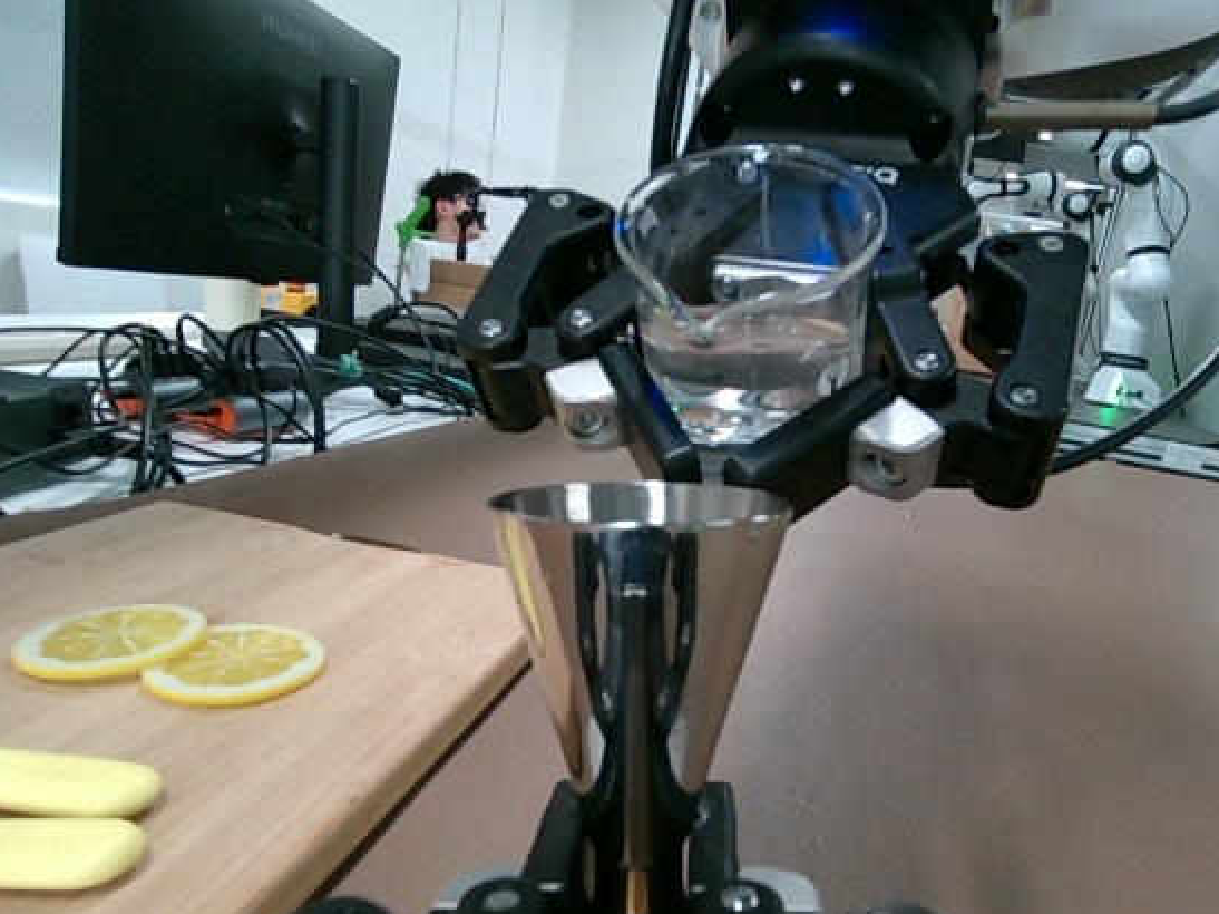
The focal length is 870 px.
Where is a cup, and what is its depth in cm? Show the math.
Pixel: (749, 241)
Endpoints: (731, 147), (797, 411)
Apparent span = sqrt((797 - 731)**2 + (411 - 147)**2) = 272 px
True span ~ 6.0 cm
Distance from the camera = focal length * true span / apparent span = 870 * 6.0 / 272 = 19.2 cm
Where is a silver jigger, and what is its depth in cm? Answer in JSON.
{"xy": [636, 576], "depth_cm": 10.6}
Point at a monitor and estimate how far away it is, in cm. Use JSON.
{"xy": [230, 108], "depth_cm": 88.4}
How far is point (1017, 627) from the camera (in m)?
0.531
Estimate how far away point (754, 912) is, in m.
0.114
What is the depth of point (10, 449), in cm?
48.4
